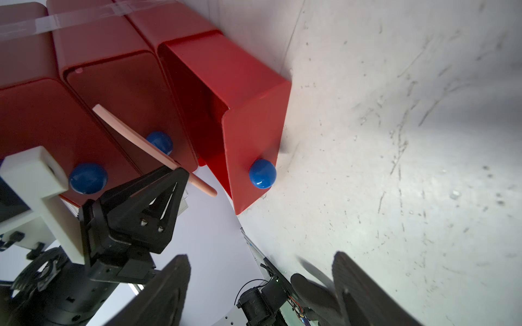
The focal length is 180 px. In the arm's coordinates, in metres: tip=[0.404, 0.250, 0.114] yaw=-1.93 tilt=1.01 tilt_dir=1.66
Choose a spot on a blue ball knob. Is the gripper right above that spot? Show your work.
Blue ball knob: at (261, 172)
Where the gripper would land: (369, 173)
Offset right in the picture ≈ -0.075 m
Offset up in the picture ≈ -0.047 m
Picture right, in the arm's axes = (cos(yaw), sin(yaw)) = (cos(-1.93), sin(-1.93)) = (-0.352, -0.936)
Picture up, in the arm's axes = (-sin(yaw), cos(yaw)) = (0.936, -0.352)
Move = offset right × picture right + offset up × picture up = -0.075 × (-0.352, -0.936) + (-0.047) × (0.936, -0.352) = (-0.018, 0.087) m
Target = tip + move = (0.404, 0.250) + (-0.018, 0.087) = (0.386, 0.337) m
Distance to move = √((-0.018)² + 0.087²) = 0.089 m
Lined up (within 0.02 m)? 0.089 ≥ 0.02, so no
